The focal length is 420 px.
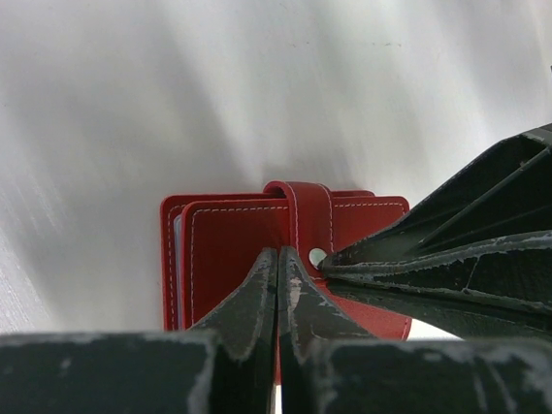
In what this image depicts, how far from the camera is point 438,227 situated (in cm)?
13.4

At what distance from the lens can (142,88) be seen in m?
0.150

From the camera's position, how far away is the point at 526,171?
0.372 ft

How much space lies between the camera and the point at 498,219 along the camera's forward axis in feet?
0.386

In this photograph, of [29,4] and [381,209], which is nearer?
[29,4]

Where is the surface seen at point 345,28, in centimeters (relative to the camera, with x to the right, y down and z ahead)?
(3.4, -8.6, 20.0)

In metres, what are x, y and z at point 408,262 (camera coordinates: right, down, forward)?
(0.037, 0.015, 0.115)

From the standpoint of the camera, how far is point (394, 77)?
21.7cm

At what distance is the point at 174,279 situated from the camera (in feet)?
0.483

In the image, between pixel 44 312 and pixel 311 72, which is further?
pixel 311 72

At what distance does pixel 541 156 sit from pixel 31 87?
0.501 feet

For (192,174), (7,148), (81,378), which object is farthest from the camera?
(192,174)

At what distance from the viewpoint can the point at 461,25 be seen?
246mm

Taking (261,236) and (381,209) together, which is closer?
(261,236)

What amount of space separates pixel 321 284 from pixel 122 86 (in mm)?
99

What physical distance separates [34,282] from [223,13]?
0.120 meters

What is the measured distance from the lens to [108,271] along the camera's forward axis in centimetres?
14.4

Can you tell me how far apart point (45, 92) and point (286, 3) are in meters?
0.106

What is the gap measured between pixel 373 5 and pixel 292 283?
0.543ft

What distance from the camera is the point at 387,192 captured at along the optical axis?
214 mm

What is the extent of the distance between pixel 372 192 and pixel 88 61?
13.3 cm

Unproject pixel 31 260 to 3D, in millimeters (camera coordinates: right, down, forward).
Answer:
(-77, 17, 132)

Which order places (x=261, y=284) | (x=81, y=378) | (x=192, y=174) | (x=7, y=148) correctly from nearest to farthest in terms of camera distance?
(x=81, y=378), (x=261, y=284), (x=7, y=148), (x=192, y=174)
